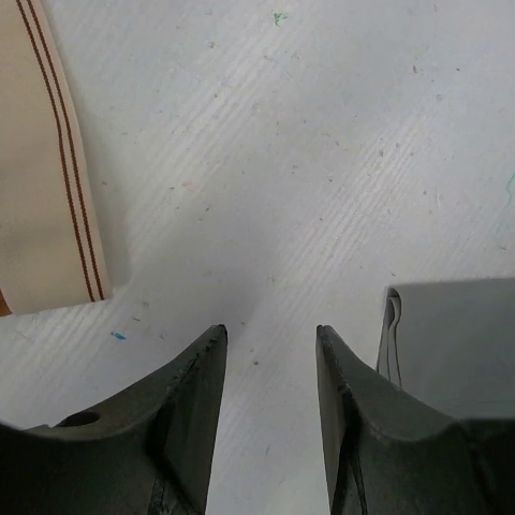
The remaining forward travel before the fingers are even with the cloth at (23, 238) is 2.4 cm.
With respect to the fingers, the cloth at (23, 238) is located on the left.
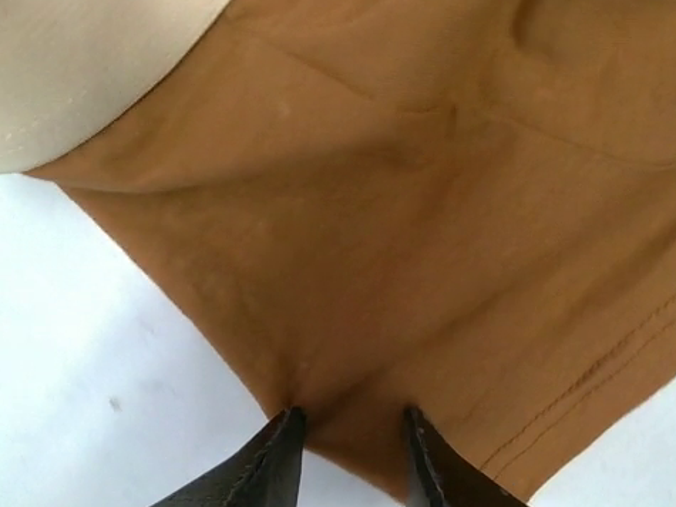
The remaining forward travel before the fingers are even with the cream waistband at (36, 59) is 2.7 cm.
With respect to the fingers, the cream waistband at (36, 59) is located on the left.
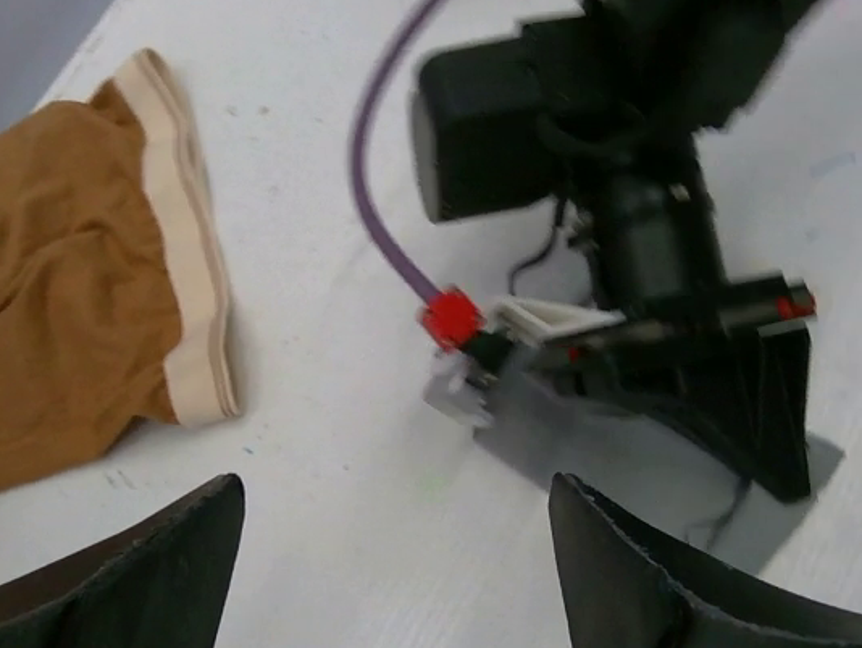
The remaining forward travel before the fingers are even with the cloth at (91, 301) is 22.9 cm.
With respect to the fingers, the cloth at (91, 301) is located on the left.
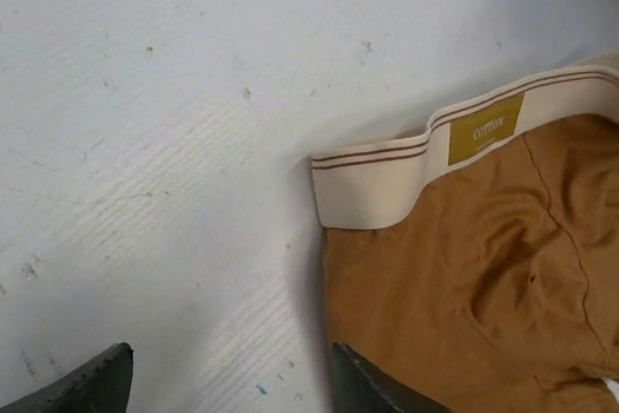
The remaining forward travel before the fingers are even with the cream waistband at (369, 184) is 8.3 cm.
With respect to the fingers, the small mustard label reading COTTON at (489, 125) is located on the right.
